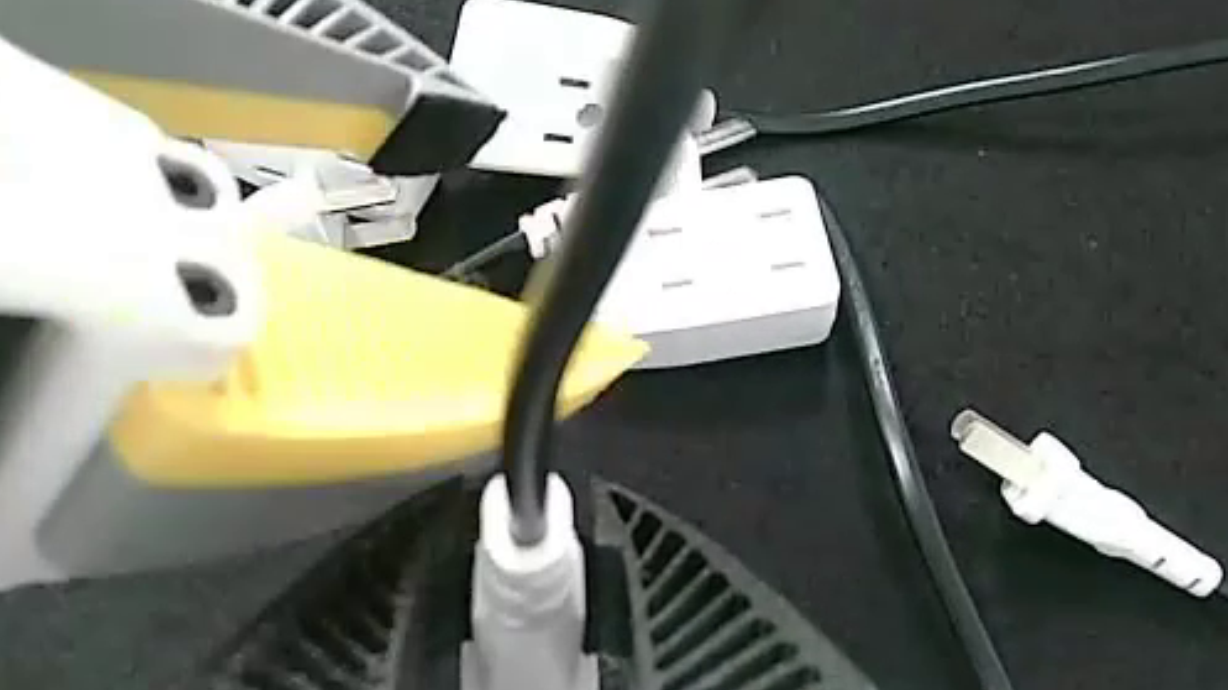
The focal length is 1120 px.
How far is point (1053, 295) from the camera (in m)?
0.237
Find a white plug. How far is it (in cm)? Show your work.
Pixel: (1048, 485)
Edge pixels: (957, 416), (1184, 590)
Apparent size = √((1184 − 957)² + (590 − 416)²) = 286 px
True size ≈ 5.2 cm
Distance from the camera = focal length × true size / apparent size = 1120 × 5.2 / 286 = 20.4 cm
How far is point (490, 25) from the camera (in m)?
0.222
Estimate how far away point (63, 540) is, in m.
0.095
